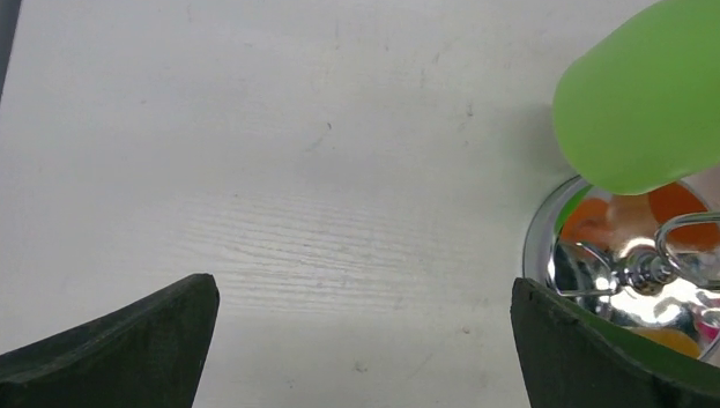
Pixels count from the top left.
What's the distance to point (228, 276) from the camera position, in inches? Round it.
12 in.

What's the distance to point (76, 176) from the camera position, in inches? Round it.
12 in.

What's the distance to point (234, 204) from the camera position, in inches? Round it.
12 in.

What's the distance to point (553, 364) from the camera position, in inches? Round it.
4 in.

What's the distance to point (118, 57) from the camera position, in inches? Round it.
13 in.

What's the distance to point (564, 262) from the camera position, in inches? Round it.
12 in.

